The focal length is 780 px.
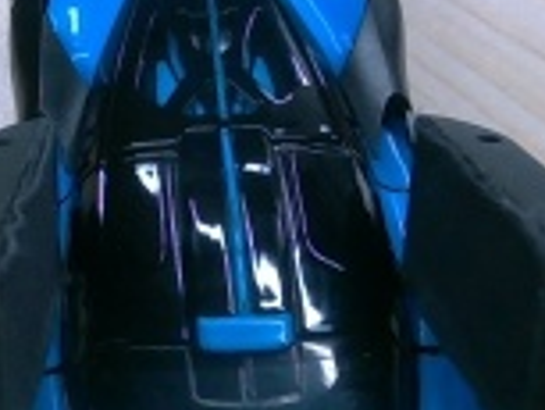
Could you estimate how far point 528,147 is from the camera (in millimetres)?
151

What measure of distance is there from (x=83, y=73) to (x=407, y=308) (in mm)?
52

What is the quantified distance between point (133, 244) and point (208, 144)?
0.01m

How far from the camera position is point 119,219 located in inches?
3.57

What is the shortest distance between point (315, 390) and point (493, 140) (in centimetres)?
3.4

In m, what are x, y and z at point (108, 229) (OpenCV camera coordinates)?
(-0.020, 0.003, 0.090)

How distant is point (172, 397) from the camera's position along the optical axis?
85 mm

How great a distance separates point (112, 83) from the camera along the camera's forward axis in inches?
3.94

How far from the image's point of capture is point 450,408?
89 millimetres

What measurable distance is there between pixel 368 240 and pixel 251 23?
34mm

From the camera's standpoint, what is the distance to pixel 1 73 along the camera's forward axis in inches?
5.88

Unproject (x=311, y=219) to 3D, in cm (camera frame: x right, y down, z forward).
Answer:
(0.4, 0.2, 9.2)

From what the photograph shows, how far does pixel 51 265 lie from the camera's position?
8.5 centimetres

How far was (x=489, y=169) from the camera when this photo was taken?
0.274ft

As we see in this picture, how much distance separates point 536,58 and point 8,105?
105 millimetres

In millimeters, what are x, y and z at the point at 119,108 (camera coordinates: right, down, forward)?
(-20, -12, 98)

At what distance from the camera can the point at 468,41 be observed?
162mm

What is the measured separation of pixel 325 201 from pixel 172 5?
0.04 meters
